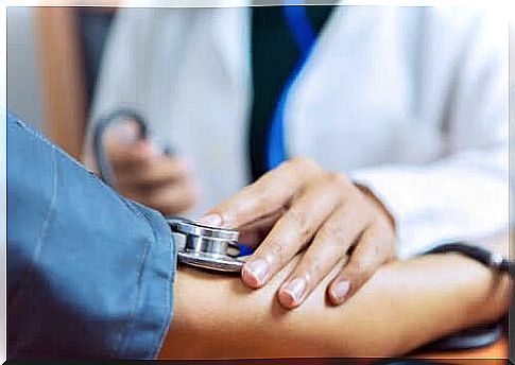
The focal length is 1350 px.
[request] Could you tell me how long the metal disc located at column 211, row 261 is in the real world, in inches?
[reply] approximately 1.6 in
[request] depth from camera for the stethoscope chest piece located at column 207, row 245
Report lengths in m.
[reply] approximately 0.868 m
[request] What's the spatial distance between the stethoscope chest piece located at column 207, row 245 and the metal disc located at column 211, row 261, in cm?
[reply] approximately 1.2 cm
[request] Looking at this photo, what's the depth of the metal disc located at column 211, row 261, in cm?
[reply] approximately 86.2 cm
